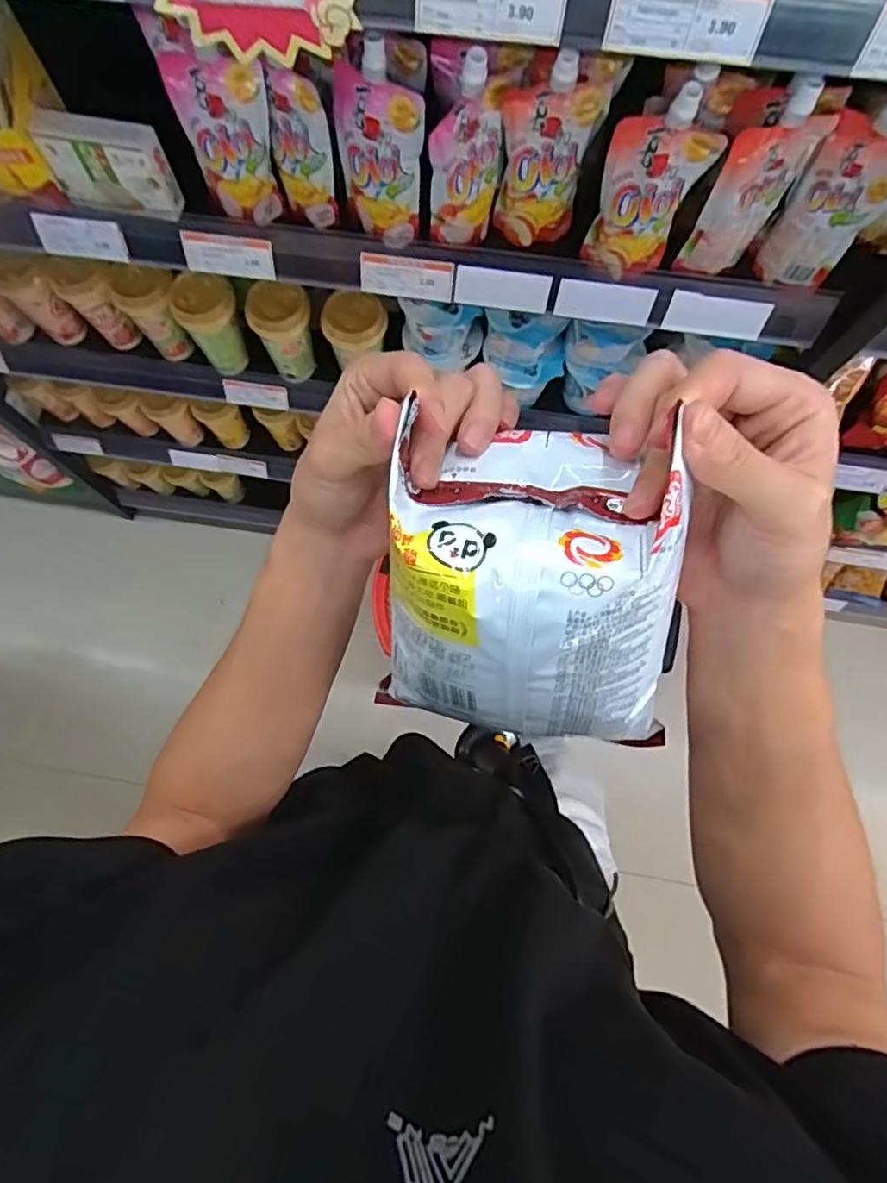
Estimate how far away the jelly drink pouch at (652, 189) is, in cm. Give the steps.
Edges: (701, 82), (594, 268)
Physical span ≈ 18.3 cm
Apparent span = √((701 − 594)² + (268 − 82)²) = 215 px
Focal length ≈ 620 px
Distance = focal length × physical span / apparent span = 620 × 18.3 / 215 = 52.8 cm
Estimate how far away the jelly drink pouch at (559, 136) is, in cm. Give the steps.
Edges: (576, 51), (510, 244)
Physical span ≈ 17.9 cm
Apparent span = √((576 − 510)² + (244 − 51)²) = 204 px
Distance = focal length × physical span / apparent span = 620 × 17.9 / 204 = 54.4 cm
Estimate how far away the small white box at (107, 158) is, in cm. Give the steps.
Edges: (33, 112), (178, 219)
Physical span ≈ 17.2 cm
Apparent span = √((178 − 33)² + (219 − 112)²) = 180 px
Distance = focal length × physical span / apparent span = 620 × 17.2 / 180 = 59.2 cm
